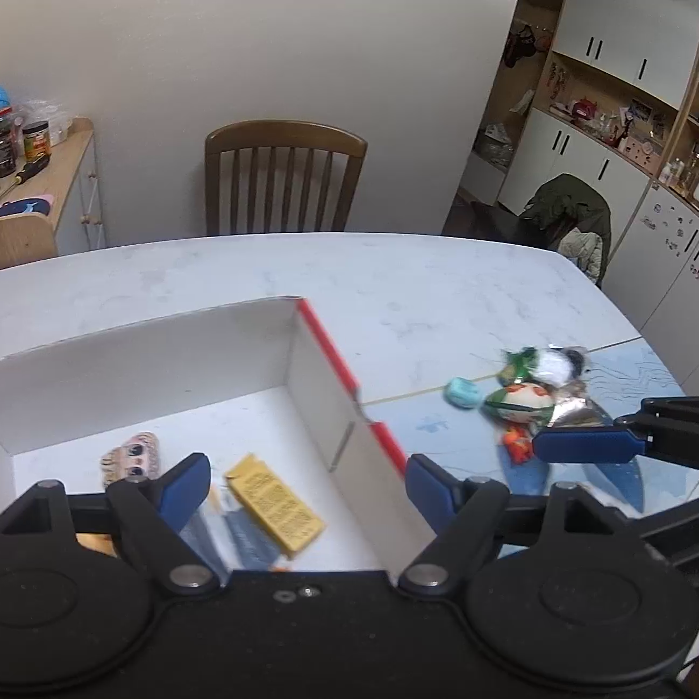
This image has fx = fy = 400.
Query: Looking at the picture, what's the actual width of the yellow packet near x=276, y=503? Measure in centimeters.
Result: Approximately 3.4 cm
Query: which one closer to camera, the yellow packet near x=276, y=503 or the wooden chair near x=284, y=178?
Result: The yellow packet
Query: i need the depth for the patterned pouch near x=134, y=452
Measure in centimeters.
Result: Approximately 27.4 cm
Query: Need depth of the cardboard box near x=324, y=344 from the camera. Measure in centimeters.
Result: Approximately 28.4 cm
